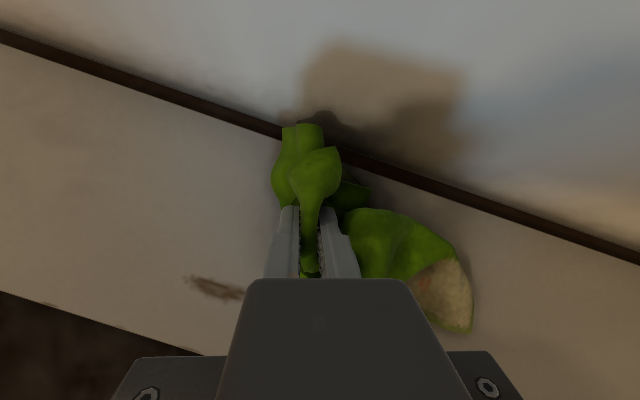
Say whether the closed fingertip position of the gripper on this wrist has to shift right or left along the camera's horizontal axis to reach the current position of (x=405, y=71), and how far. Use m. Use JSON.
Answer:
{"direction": "right", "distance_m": 0.046}

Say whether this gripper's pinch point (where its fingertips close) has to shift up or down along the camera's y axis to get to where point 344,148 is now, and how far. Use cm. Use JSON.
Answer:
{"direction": "up", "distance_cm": 5.3}

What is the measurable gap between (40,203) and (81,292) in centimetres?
6.6

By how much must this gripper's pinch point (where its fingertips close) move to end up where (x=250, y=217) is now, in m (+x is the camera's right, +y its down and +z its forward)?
(-0.041, 0.001, 0.012)

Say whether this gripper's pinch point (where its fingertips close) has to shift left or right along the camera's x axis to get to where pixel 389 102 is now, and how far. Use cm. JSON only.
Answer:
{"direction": "right", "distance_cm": 4.5}

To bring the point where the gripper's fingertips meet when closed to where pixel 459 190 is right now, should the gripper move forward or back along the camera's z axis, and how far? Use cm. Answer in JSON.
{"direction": "forward", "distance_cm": 4.0}

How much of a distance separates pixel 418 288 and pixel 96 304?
0.689 feet

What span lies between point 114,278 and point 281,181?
0.408ft

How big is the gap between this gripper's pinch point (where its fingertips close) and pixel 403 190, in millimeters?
79

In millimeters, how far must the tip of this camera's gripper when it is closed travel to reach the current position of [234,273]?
63

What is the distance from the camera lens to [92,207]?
172 millimetres

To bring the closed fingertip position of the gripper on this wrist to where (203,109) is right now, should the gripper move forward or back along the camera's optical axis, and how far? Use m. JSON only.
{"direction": "forward", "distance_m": 0.032}

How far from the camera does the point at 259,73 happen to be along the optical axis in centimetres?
15.0

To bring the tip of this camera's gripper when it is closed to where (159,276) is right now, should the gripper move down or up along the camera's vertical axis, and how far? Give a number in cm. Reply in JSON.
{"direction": "down", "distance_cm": 3.9}

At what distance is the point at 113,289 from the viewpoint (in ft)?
0.539

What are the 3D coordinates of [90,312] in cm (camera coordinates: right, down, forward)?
(-14.4, 7.0, 16.1)

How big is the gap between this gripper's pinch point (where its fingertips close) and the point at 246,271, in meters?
0.056

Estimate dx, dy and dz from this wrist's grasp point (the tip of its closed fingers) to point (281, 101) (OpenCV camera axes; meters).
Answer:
(-0.018, -0.077, 0.004)

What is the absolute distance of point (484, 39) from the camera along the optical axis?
0.294ft

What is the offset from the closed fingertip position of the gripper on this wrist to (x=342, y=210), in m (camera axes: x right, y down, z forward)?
(0.023, -0.004, 0.009)
